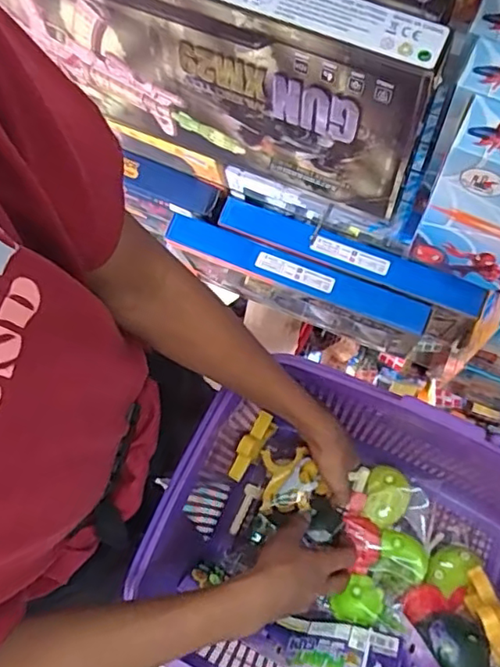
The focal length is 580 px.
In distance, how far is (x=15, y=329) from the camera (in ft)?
0.869

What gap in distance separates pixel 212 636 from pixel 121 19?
50.3 centimetres

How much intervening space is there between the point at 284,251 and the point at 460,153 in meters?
0.374

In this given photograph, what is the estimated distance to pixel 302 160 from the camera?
1.787 ft

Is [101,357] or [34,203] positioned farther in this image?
[101,357]

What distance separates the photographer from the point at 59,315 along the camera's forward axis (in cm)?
30.0

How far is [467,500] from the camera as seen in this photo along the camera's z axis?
0.692 meters

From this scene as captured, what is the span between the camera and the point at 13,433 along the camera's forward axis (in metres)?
0.276

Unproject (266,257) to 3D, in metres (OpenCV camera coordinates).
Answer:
(0.023, -0.101, 0.756)

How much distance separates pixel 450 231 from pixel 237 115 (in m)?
0.220

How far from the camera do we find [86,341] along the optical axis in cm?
33.4

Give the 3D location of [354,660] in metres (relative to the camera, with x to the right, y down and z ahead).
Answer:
(0.105, 0.322, 0.581)

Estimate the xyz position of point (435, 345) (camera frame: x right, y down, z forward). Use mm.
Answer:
(386, 23, 1178)

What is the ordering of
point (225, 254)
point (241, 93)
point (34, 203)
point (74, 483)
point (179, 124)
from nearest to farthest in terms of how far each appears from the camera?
point (34, 203) < point (74, 483) < point (241, 93) < point (179, 124) < point (225, 254)

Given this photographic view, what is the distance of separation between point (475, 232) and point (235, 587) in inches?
14.01

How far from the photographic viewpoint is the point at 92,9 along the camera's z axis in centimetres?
49.0

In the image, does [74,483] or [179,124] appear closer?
[74,483]

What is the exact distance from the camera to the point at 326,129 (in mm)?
488

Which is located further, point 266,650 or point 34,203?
point 266,650

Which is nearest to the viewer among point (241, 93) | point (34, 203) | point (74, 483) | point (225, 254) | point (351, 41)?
point (34, 203)

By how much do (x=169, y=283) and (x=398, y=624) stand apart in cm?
43.3

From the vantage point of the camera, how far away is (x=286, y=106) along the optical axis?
48.6 centimetres

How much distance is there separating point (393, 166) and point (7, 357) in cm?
36.0
